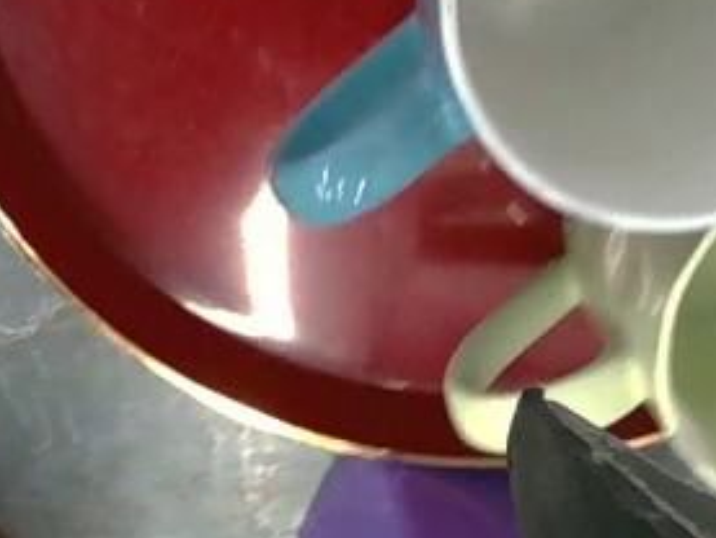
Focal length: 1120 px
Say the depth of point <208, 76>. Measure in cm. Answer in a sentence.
The z-distance from the camera to point <208, 76> is 28.7 centimetres.
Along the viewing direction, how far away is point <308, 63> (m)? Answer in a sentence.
From where the picture was taken, point <308, 63> is about 0.289 metres away.
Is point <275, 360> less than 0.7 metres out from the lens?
Yes
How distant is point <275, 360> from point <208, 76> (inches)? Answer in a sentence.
distance from point <208, 76> to point <275, 360> is roughly 3.2 inches
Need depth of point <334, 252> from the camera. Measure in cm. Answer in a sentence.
The distance between the lens and point <334, 252> is 30.7 centimetres.
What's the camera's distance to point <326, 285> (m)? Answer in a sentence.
The distance between the lens and point <326, 285> is 0.310 metres.
